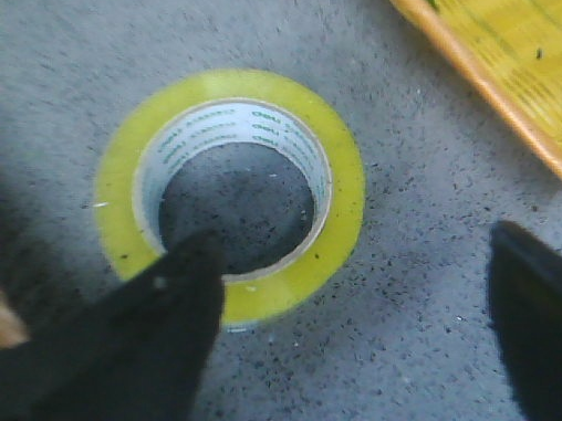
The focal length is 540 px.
1. If a tool sits on the left side of the tape located at (219,106) in the camera's view and pushes it sideways, will the tape located at (219,106) move away from the gripper?
No.
2. Which of the gripper's sides, left or right, faces away from the tape located at (219,106) from the wrist camera's view?
Right.
